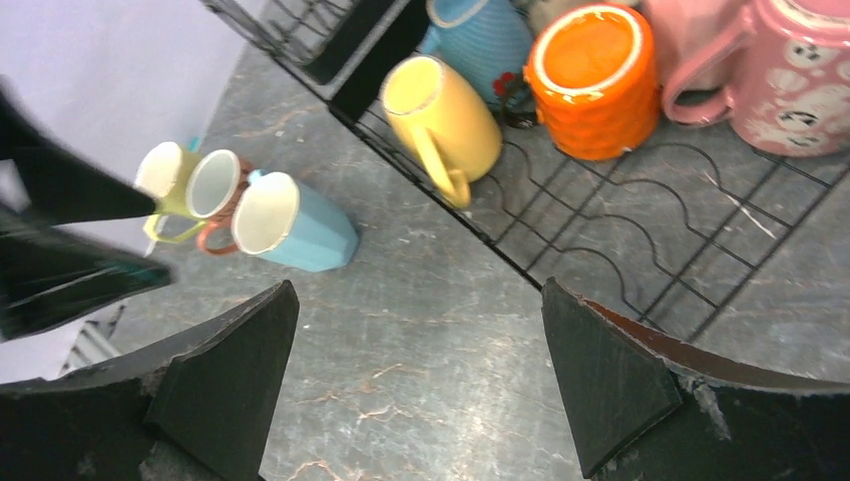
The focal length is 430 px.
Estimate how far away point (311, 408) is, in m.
0.45
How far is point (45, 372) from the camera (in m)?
0.69
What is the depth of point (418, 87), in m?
0.34
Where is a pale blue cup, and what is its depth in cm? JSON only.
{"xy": [293, 229], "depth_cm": 38.7}
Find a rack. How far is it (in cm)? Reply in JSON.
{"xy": [657, 225], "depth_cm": 34.1}
